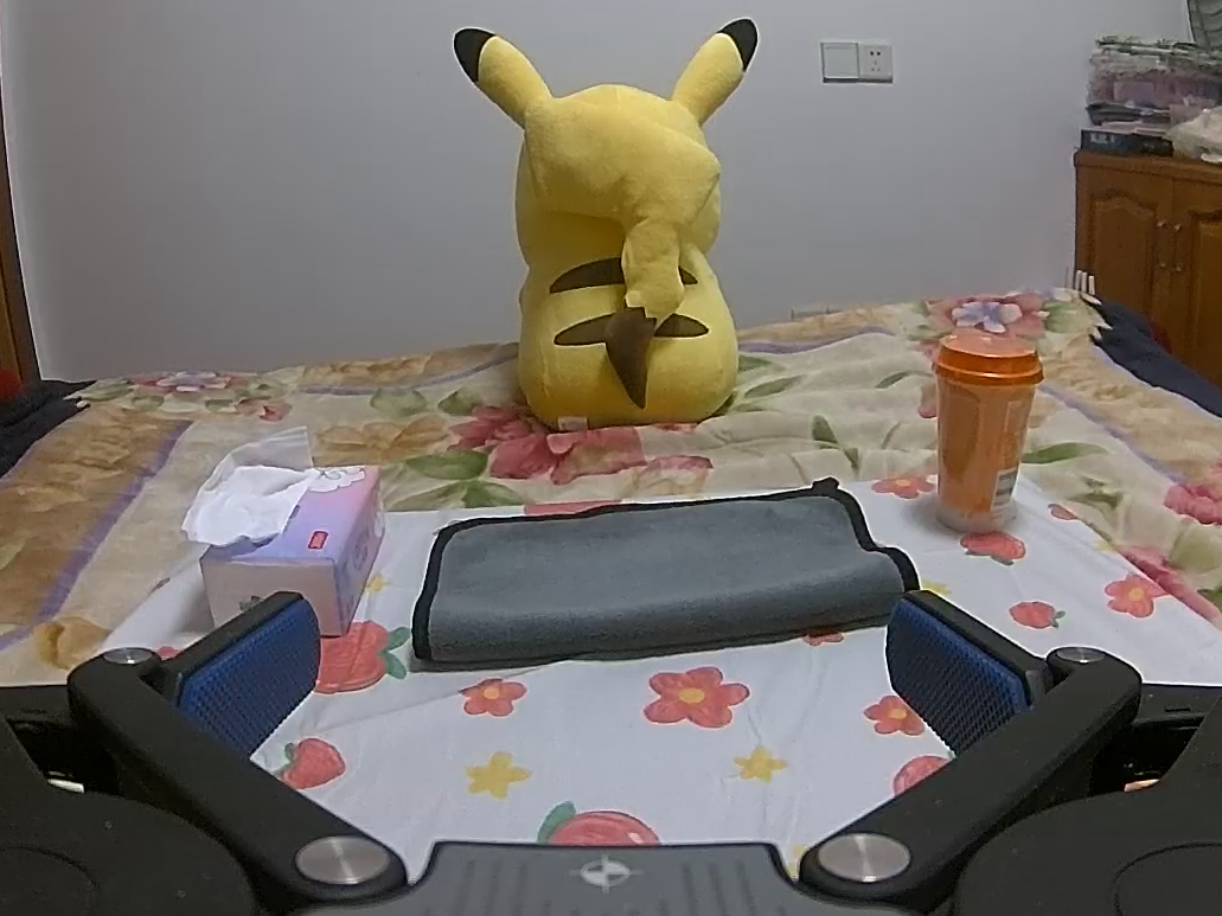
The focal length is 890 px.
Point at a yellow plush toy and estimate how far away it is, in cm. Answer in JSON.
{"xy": [631, 338], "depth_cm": 85.5}
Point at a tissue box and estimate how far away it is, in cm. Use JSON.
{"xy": [320, 557], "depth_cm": 50.0}
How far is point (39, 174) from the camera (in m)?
1.696
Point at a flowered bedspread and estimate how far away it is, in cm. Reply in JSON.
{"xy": [31, 578], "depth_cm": 57.3}
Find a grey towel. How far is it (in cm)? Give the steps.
Pixel: (657, 578)
Endpoints: (418, 603), (895, 550)
Size in the image = sqrt((895 - 418)^2 + (603 - 550)^2) = 480 px
True size ≈ 29.5 cm
Distance = focal length * true size / size in the image = 890 * 29.5 / 480 = 54.7 cm
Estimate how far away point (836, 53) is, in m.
1.818
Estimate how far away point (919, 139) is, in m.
1.887
